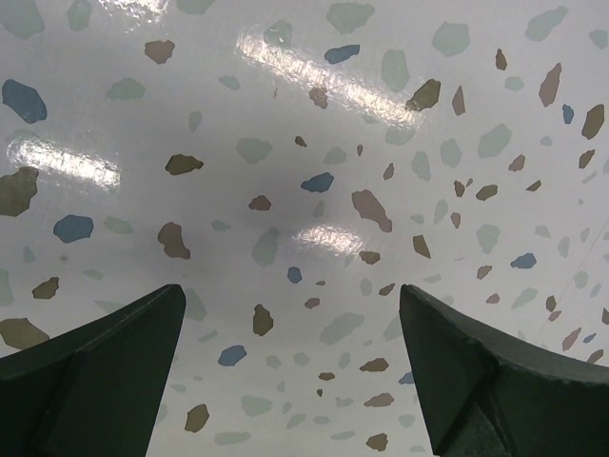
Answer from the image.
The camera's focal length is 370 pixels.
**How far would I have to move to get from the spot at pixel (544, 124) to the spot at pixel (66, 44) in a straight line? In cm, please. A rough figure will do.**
Somewhere around 23 cm.

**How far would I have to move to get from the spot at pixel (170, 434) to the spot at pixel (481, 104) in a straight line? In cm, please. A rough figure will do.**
Somewhere around 25 cm.

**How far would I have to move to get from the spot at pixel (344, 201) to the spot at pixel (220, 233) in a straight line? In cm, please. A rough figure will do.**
Somewhere around 6 cm.

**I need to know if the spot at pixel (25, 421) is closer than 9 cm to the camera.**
yes

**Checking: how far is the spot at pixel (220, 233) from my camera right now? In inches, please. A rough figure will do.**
The spot at pixel (220, 233) sits about 7 in away.

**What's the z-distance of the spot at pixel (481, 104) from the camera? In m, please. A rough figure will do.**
Maybe 0.19 m.

